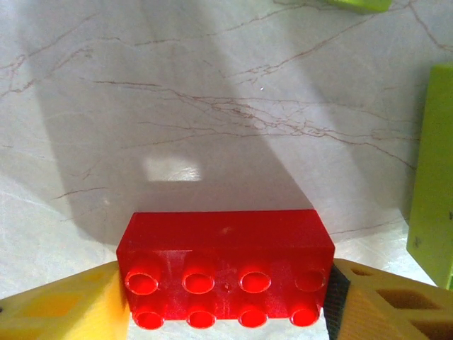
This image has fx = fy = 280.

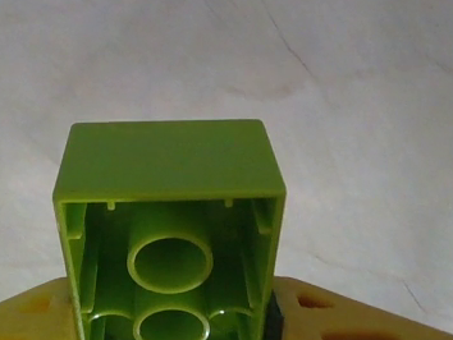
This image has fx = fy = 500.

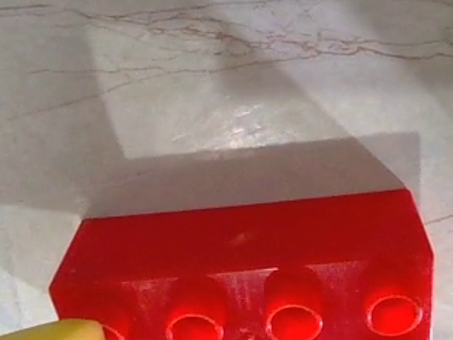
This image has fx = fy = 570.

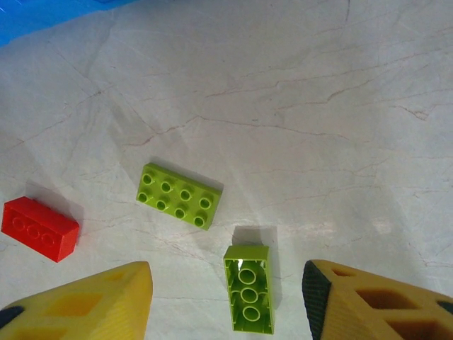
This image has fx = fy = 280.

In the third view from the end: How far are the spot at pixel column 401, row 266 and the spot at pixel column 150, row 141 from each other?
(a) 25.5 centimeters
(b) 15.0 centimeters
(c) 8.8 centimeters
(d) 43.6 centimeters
(b)
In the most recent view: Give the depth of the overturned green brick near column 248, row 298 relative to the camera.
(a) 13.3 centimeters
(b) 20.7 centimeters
(b)
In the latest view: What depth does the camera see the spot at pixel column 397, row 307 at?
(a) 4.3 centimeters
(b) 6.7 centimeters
(b)
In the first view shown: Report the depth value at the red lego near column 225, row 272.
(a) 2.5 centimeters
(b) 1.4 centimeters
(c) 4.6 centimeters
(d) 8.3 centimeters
(d)
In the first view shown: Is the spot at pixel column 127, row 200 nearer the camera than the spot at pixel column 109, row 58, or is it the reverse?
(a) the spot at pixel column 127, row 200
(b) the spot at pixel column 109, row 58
(b)
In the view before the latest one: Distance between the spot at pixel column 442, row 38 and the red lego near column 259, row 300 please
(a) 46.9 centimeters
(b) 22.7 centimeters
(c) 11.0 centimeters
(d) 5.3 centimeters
(d)
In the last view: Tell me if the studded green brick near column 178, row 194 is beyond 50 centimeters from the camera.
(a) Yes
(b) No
(b)
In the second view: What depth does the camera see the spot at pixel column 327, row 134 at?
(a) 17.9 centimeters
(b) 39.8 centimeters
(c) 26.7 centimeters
(a)
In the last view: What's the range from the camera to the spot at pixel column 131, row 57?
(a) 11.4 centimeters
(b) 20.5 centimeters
(b)
